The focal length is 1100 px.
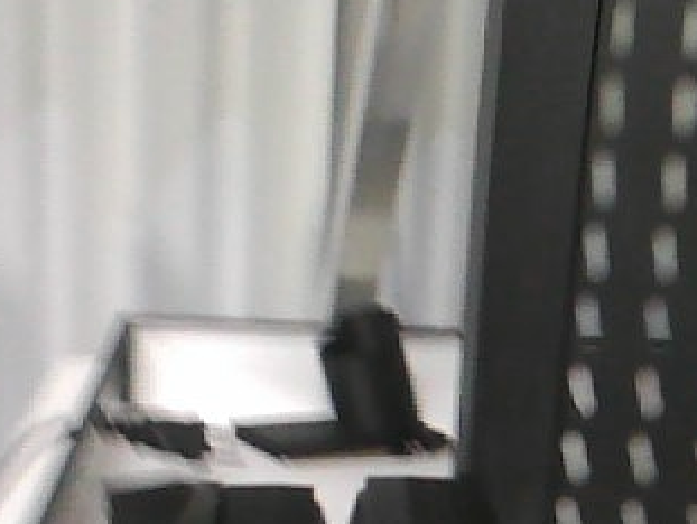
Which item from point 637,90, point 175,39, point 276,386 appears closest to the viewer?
point 637,90

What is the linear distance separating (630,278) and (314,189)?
0.74 meters

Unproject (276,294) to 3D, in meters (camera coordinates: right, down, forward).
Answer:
(-0.066, 0.030, 1.010)

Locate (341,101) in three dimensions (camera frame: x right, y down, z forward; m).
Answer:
(-0.006, -0.142, 0.981)

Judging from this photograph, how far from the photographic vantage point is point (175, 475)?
1.702 ft

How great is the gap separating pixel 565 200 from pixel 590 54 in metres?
0.03

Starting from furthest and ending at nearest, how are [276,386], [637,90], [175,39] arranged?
[175,39]
[276,386]
[637,90]

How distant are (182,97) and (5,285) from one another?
231 millimetres

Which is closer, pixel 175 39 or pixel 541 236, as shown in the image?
pixel 541 236

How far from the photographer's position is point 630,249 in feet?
0.80

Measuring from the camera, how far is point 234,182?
0.98m

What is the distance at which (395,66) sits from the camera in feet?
2.09

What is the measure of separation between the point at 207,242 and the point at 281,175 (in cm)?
9.1

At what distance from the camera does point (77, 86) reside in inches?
37.97

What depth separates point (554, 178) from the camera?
24.0cm

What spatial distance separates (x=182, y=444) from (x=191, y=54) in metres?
0.52

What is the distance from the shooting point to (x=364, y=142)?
649 mm

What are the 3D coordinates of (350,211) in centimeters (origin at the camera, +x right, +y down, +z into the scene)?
(0.1, -3.2, 69.9)

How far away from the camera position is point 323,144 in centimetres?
97.0

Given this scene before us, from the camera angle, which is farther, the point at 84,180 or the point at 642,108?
the point at 84,180

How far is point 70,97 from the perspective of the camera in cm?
96.8

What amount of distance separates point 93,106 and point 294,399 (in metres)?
0.41
